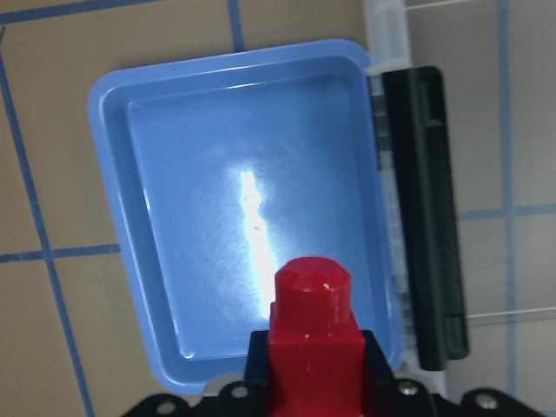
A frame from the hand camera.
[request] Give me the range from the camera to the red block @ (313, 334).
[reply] About 13.2 centimeters.
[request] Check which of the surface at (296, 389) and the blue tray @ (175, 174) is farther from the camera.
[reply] The more distant is the blue tray @ (175, 174).
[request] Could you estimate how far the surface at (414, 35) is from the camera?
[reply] I'd estimate 34.6 centimeters.
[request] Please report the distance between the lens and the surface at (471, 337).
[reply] Depth: 41.1 centimeters.
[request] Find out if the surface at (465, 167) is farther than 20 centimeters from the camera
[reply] Yes.
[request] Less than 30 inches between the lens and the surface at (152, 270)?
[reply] Yes.
